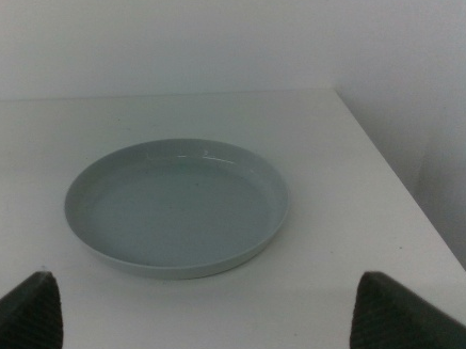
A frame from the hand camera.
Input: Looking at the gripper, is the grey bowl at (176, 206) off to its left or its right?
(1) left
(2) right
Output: 1
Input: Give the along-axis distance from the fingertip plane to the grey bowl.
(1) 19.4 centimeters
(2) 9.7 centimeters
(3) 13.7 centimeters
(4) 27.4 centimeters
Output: 4
